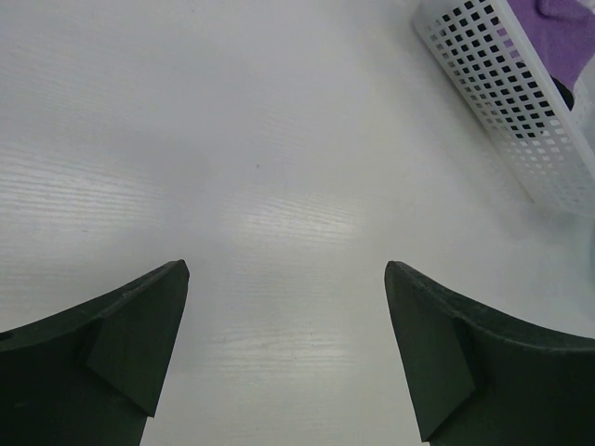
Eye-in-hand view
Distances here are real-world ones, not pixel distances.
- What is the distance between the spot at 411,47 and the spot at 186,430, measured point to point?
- 0.391 m.
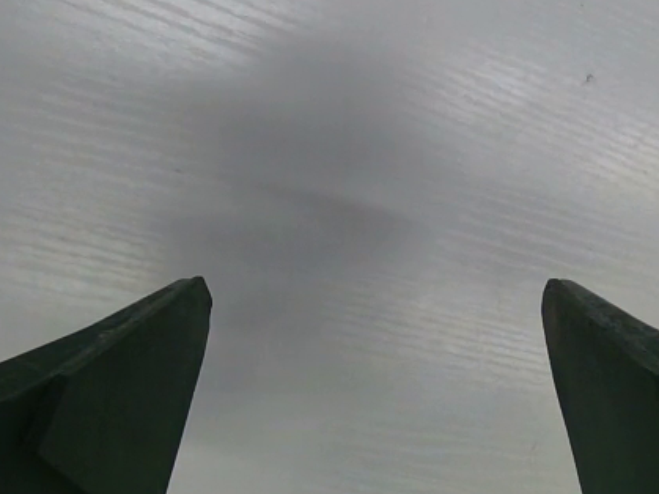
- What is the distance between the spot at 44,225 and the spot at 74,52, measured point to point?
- 0.049 m.
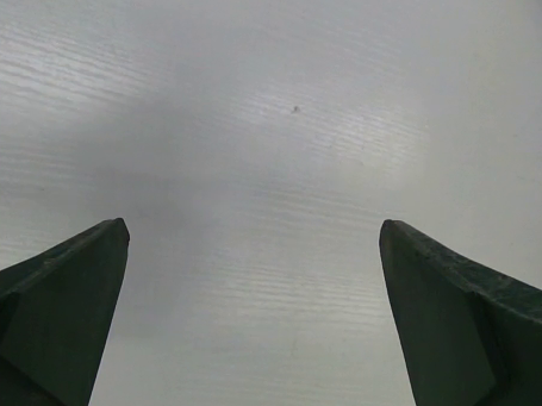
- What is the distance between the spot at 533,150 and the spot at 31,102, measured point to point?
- 0.290 m.
